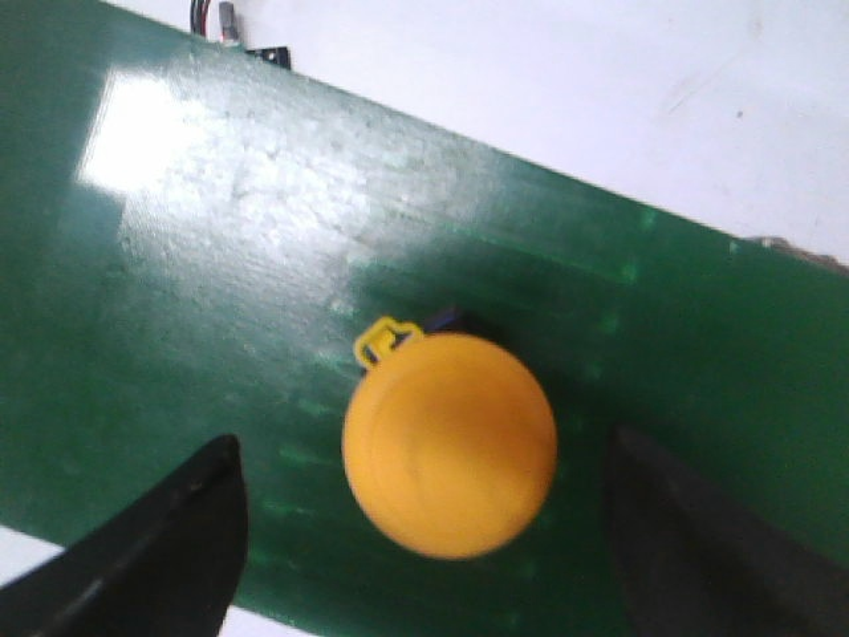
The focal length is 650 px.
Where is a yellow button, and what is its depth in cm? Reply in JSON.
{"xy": [449, 438], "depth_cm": 11.9}
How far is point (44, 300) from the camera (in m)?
0.186
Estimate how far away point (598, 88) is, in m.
0.258
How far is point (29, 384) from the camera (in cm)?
18.6
